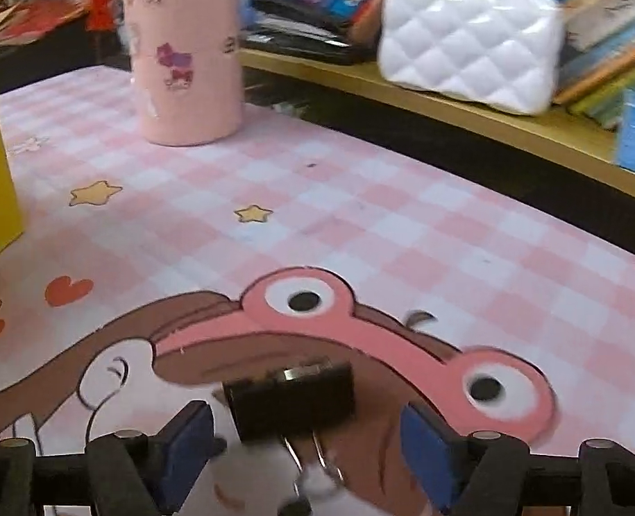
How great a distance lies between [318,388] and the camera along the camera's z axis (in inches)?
6.45

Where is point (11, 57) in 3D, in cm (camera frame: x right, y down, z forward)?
(-38.5, -26.1, 54.2)

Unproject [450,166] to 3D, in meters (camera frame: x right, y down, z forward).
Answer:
(0.097, -0.068, 0.367)

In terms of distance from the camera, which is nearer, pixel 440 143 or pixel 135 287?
pixel 135 287

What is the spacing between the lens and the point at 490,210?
11.71 inches

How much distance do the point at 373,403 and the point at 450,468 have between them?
90 mm

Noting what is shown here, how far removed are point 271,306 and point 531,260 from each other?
0.451 ft

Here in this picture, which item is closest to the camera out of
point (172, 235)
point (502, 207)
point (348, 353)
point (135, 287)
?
point (348, 353)

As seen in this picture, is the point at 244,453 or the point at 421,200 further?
the point at 421,200

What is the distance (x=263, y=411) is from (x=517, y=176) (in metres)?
0.26

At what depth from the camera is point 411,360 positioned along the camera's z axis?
19.7 cm

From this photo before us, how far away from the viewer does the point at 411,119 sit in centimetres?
39.4

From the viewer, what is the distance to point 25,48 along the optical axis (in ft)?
1.80

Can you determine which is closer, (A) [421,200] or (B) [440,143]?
(A) [421,200]

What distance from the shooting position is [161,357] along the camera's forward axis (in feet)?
0.64

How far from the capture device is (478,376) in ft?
0.62

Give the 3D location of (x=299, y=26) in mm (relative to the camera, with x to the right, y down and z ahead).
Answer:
(-15, -210, 439)

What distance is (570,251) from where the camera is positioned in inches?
10.41

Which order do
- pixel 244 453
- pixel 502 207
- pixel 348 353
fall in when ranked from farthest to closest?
1. pixel 502 207
2. pixel 348 353
3. pixel 244 453

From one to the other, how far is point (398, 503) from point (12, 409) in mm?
144

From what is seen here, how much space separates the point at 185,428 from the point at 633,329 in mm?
208

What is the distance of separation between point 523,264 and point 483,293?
38mm

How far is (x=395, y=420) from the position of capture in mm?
173
